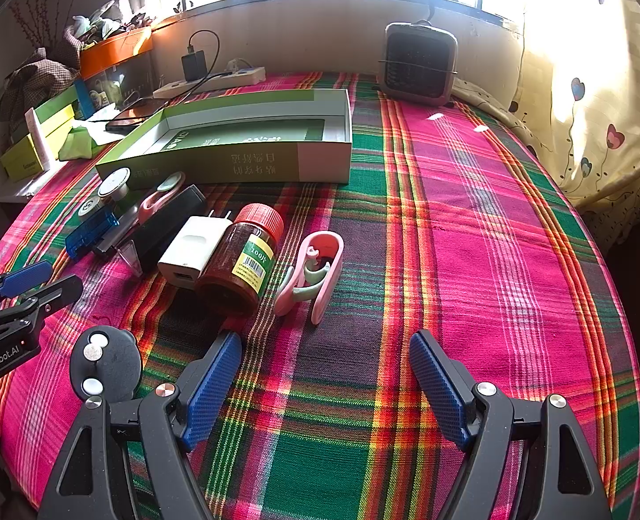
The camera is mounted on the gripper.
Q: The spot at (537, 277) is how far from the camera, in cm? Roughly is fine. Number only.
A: 14
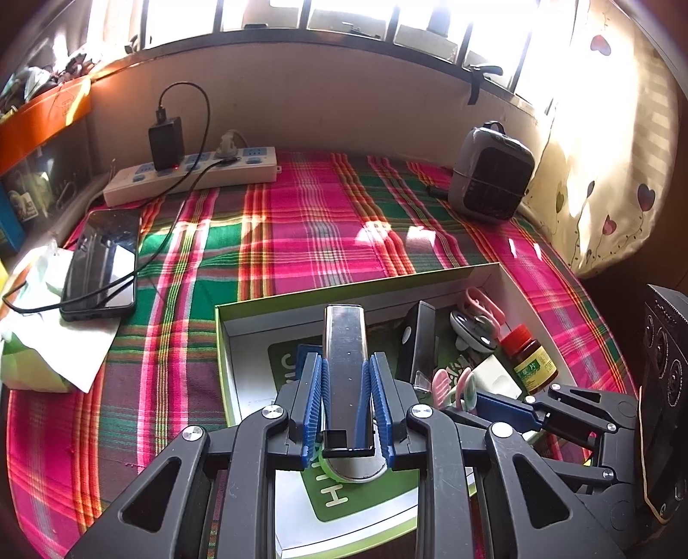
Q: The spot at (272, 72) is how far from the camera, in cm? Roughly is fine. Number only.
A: 30
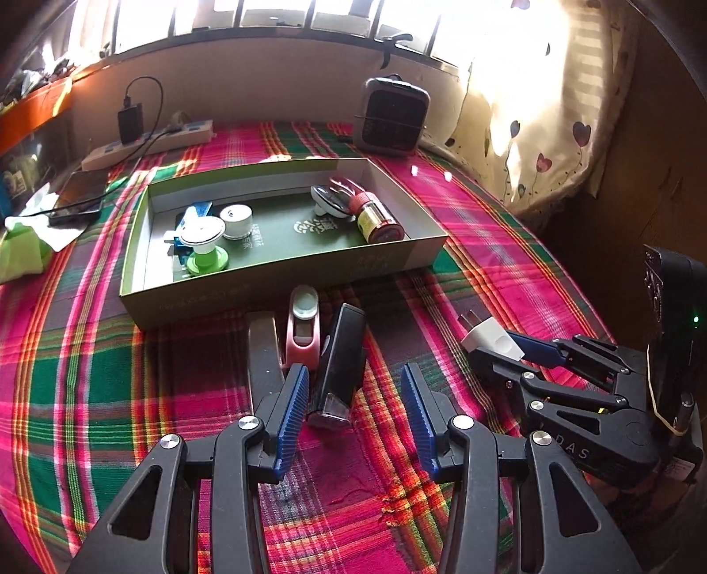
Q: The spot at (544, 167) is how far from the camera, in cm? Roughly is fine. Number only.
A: 47
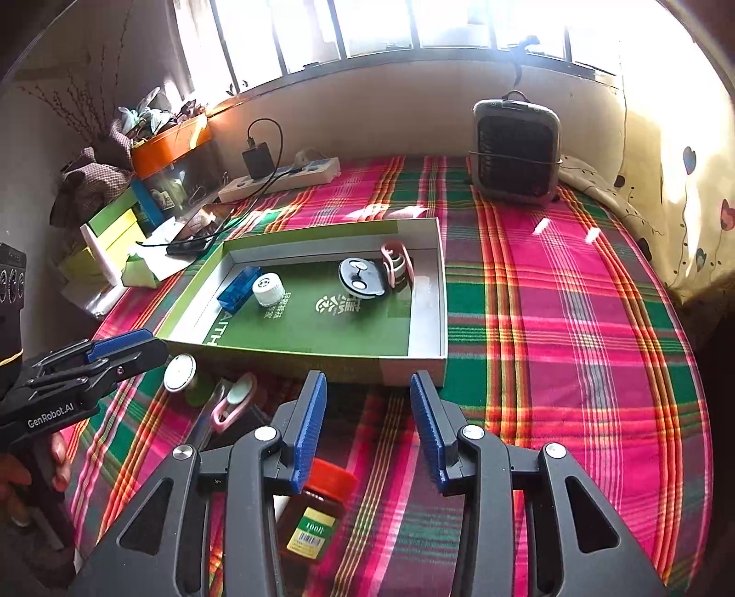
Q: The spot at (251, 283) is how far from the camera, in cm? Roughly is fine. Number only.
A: 27
